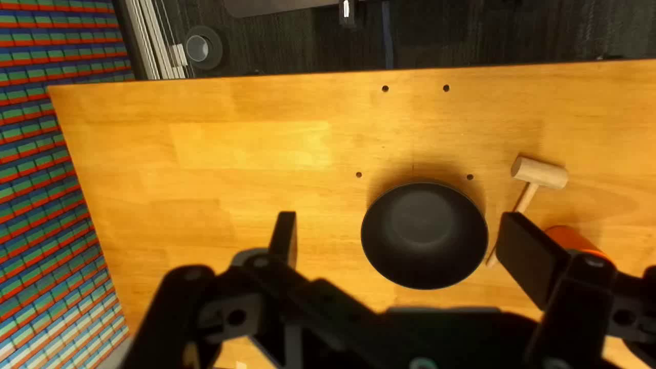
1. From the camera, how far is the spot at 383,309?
65.9 cm.
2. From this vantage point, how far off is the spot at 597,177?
50.0 cm.
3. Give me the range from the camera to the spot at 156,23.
131.6 cm.
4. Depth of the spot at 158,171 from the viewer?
65.8 cm.
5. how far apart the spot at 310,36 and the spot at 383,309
97.8 cm.
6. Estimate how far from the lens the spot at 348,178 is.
58.4 cm.
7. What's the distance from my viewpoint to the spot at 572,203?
51.9 cm.
